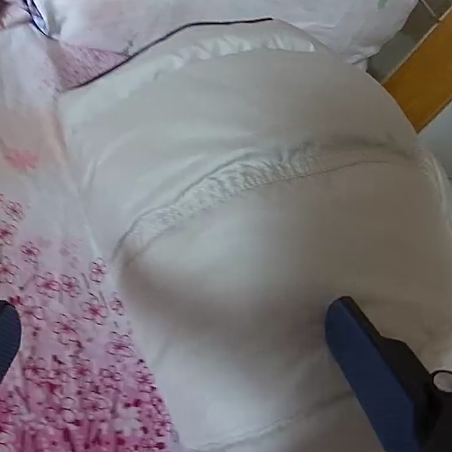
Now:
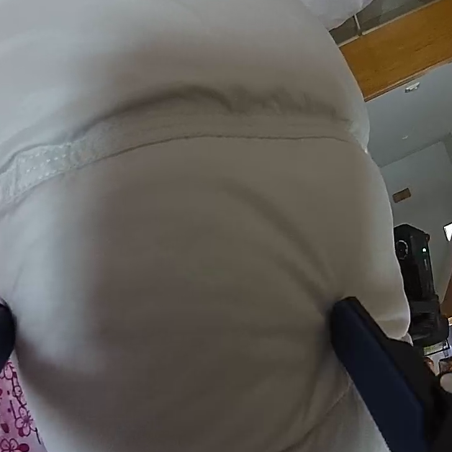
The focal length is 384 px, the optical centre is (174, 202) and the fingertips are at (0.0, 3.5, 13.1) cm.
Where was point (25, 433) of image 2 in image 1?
[162, 434]
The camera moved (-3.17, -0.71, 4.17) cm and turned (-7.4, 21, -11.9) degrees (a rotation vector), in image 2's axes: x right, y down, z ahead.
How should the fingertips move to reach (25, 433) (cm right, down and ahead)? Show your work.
Match in image 1: (162, 434)
Lens distortion: too large to triangulate
Depth by eye ~ 13.2 cm
Right of the camera ~ -6.3 cm
Down from the camera ~ 9.8 cm
Offset = (right, down, depth) - fingertips = (-6.3, 9.8, 13.2) - (0.0, 3.5, 13.1) = (-6.3, 6.3, 0.1) cm
If I closed now, would that point be between the fingertips? no
